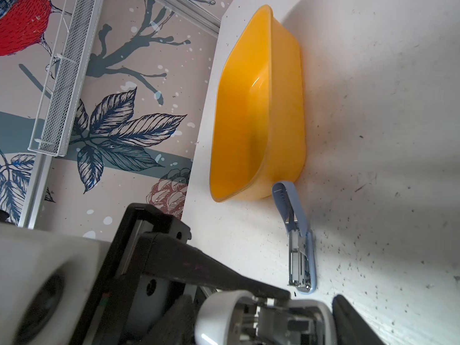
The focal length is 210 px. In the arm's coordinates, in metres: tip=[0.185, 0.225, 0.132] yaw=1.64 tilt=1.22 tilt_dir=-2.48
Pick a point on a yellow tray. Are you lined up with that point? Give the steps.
Yellow tray: at (259, 142)
Where the gripper would land if lowered straight down: (259, 304)
Offset right in the picture ≈ -0.156 m
Offset up in the picture ≈ 0.210 m
Picture right, in the arm's axes = (cos(yaw), sin(yaw)) = (cos(1.64), sin(1.64)) = (-0.069, 0.998)
Picture up, in the arm's axes = (-sin(yaw), cos(yaw)) = (-0.998, -0.069)
Move = offset right × picture right + offset up × picture up = -0.156 × (-0.069, 0.998) + 0.210 × (-0.998, -0.069) = (-0.199, -0.170) m
New position = tip + move = (0.185, 0.225) + (-0.199, -0.170) = (-0.014, 0.055) m
Length of the move = √((-0.199)² + (-0.170)²) = 0.262 m
Lined up (within 0.02 m)? 0.262 ≥ 0.02, so no
